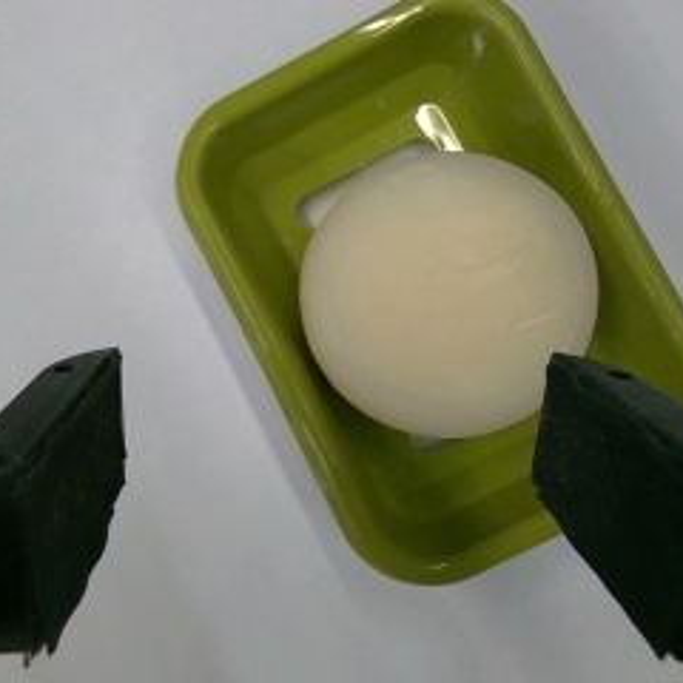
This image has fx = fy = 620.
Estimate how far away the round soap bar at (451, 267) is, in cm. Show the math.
Physical span ≈ 6.4 cm
Edge pixels: (345, 399), (528, 174)
Span in the image = sqrt((528 - 345)^2 + (399 - 174)^2) = 290 px
Depth = focal length * physical span / span in the image = 620 * 6.4 / 290 = 13.7 cm
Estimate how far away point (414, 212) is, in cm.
13.5
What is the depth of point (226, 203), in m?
0.162
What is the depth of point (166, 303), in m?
0.186
